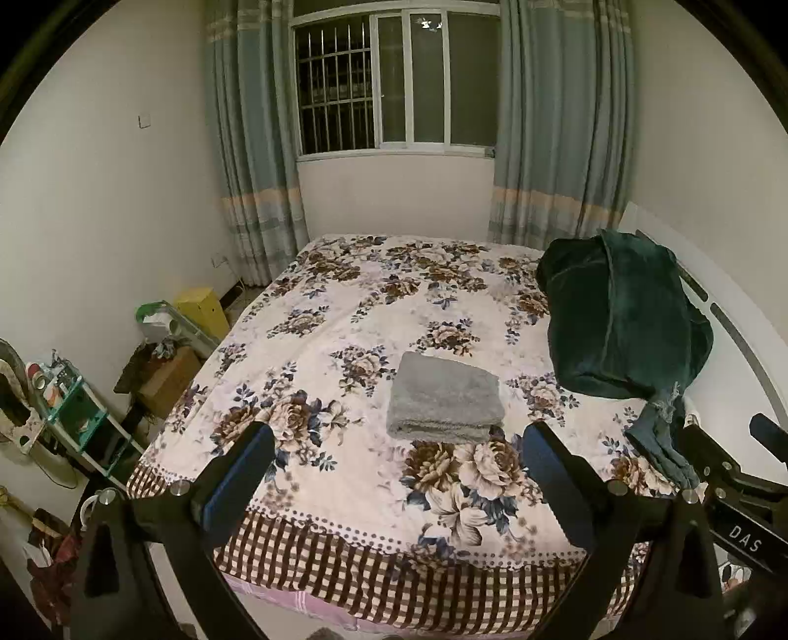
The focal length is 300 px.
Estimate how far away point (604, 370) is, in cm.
74.1
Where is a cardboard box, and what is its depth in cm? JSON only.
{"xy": [167, 375], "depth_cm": 122.2}
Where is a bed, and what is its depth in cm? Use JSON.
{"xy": [344, 565], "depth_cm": 48.2}
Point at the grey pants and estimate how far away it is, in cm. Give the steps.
Position in the image: (444, 398)
Edges: (390, 393), (504, 410)
Apparent size = √((504 − 390)² + (410 − 393)²) = 115 px
True size ≈ 29.3 cm
Distance from the camera = focal length × true size ÷ apparent size = 300 × 29.3 ÷ 115 = 76.4 cm
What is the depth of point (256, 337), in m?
1.037
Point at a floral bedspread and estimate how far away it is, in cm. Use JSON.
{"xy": [375, 291], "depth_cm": 123.1}
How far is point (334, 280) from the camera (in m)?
1.314
